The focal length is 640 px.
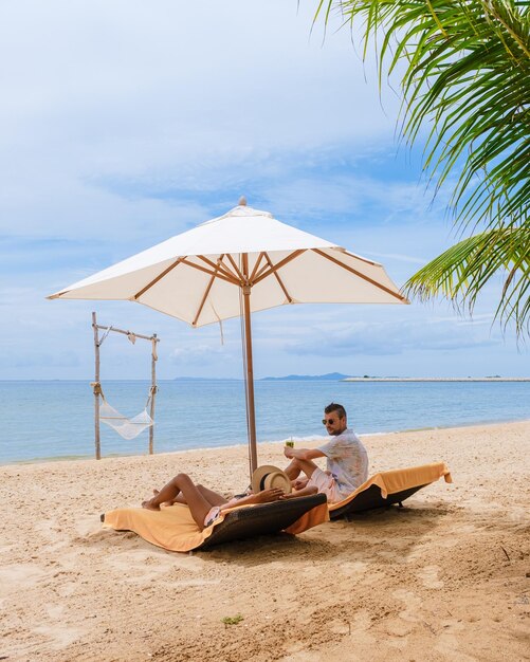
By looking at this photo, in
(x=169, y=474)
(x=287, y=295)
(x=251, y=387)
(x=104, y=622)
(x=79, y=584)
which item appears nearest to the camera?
(x=104, y=622)

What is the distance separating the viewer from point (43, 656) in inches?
102

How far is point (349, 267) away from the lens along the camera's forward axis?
5.47m

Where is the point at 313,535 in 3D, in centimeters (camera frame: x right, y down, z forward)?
(34, 142, 445)

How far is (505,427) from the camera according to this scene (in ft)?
62.2

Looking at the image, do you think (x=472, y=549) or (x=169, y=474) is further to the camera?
(x=169, y=474)

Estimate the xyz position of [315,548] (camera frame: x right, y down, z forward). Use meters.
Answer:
(0.32, 1.38, 4.09)

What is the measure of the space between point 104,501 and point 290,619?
366cm

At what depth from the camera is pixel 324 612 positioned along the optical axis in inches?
114

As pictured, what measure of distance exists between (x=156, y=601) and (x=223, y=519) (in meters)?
0.72

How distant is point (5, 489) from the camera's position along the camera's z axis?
7.23m

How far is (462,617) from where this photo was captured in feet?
8.83

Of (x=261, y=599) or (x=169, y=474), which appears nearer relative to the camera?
(x=261, y=599)

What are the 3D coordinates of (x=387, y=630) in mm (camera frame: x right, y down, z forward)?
(501, 1223, 2623)

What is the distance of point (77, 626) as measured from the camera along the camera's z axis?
2.94 metres

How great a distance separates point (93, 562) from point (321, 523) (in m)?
1.58

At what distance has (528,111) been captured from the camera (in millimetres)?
2695

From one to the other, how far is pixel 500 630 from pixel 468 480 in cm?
451

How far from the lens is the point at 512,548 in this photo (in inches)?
143

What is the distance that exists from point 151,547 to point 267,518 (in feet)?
2.91

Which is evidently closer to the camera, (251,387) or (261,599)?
(261,599)

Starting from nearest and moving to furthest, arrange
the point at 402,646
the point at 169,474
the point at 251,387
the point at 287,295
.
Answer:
the point at 402,646, the point at 251,387, the point at 287,295, the point at 169,474

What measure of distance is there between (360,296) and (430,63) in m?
3.33
